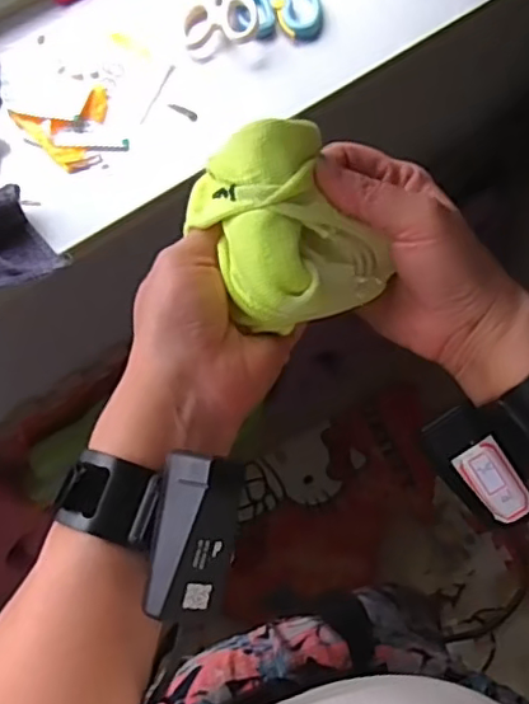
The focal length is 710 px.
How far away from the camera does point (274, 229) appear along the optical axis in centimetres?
33.2

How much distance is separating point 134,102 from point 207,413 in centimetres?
28.3

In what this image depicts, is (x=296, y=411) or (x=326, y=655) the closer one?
(x=326, y=655)

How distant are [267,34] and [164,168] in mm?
127

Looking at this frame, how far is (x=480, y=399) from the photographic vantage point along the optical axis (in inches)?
14.84

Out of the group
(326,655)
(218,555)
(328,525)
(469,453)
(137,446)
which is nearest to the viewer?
(218,555)

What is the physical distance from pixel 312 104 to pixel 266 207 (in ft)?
0.76

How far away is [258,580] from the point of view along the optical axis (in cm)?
133.0

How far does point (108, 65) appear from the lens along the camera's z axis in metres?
0.52

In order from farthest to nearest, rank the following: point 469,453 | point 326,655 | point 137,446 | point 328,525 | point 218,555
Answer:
point 328,525, point 326,655, point 469,453, point 137,446, point 218,555

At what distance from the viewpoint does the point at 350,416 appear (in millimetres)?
1416

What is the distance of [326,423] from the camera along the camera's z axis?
141.8 cm

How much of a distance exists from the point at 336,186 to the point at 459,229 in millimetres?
65

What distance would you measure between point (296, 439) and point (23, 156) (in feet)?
3.18

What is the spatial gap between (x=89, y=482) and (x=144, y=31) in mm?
363

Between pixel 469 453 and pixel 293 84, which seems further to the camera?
pixel 293 84

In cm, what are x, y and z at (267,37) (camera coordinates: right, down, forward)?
(0.2, -22.6, 53.2)

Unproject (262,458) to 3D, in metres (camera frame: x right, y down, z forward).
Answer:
(-0.004, 0.211, 1.383)

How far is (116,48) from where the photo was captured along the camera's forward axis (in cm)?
52.7

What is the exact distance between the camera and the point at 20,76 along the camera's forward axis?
51.6 cm

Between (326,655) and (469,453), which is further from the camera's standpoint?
(326,655)

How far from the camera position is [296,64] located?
20.99 inches

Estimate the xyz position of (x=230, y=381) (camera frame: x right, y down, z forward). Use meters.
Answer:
(-0.016, 0.015, 0.336)
